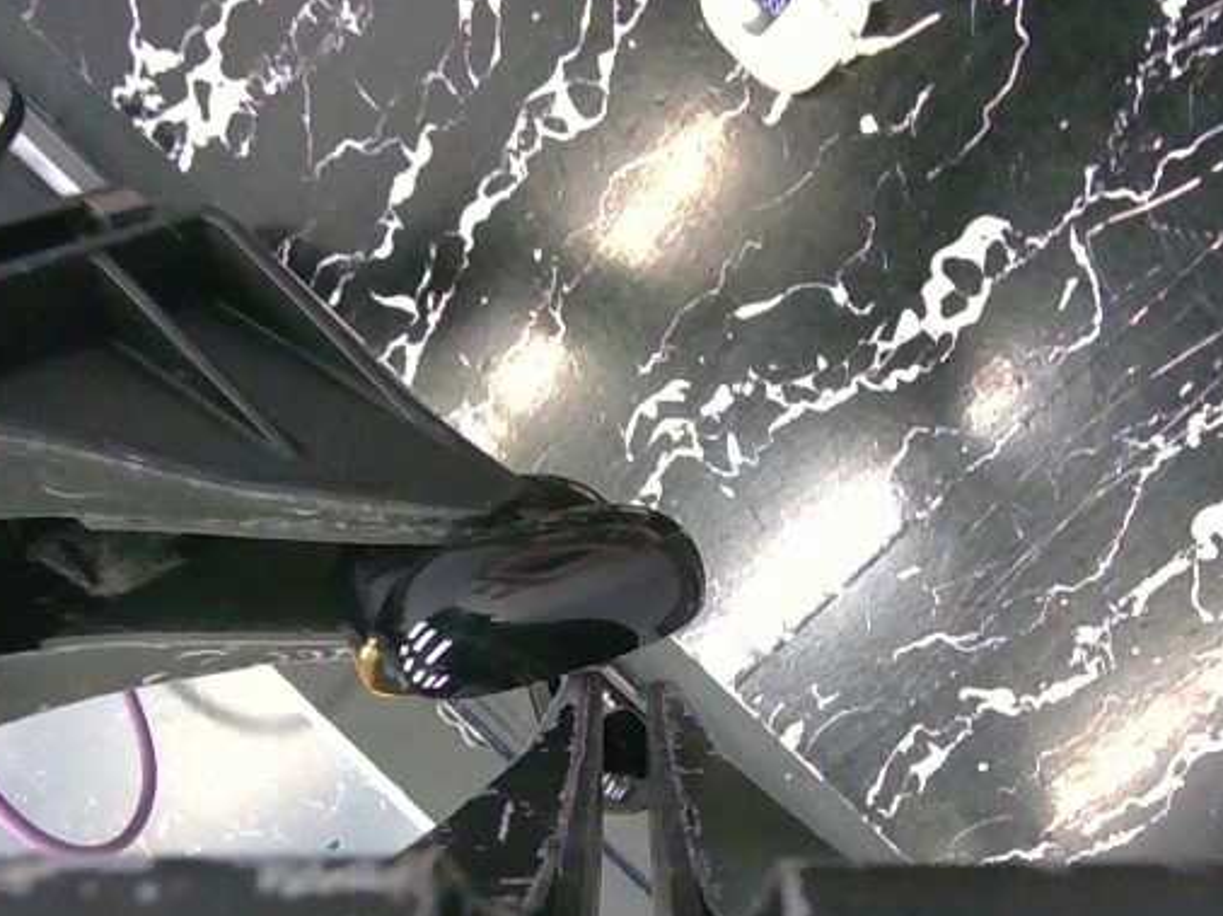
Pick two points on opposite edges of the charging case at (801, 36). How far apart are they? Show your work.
Physical size ≈ 4.8 cm
Opposite edges: (716, 36), (861, 36)
Size in the image = 861 − 716 = 145 px
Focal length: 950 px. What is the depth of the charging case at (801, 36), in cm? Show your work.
Depth = focal length × physical size / size in the image = 950 × 4.8 / 145 = 31.4 cm
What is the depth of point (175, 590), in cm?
17.0
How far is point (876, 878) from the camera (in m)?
0.038
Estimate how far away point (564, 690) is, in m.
0.135
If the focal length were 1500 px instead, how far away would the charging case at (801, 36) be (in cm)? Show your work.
Depth = focal length × physical size / size in the image = 1500 × 4.8 / 145 = 49.7 cm
